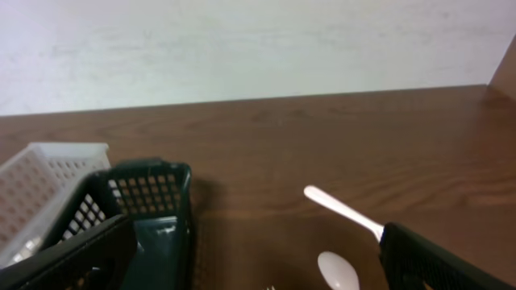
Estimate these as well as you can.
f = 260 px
forward reach from the gripper tips to the white spoon handle:
24 cm.
the white spoon handle left-right offset from the gripper axis:
Right by 8 cm.
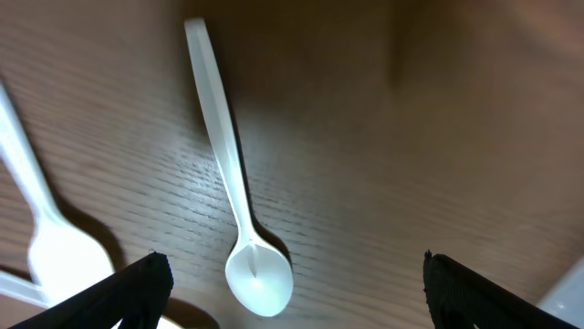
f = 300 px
forward reach from the gripper tips to the white spoon handle at pixel <207, 78>:
6 cm.
the white spoon handle at pixel <207, 78> left-right offset from the gripper axis:
Left by 4 cm.
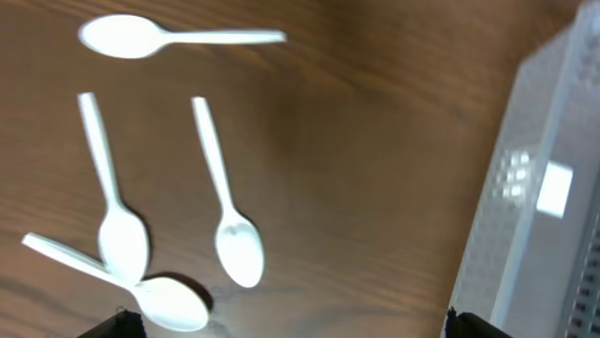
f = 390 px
forward reach from the gripper tips to the slim white plastic spoon at pixel <172, 304>:
18 cm.
the slim white plastic spoon at pixel <172, 304> left-right offset from the gripper axis:
Left by 10 cm.
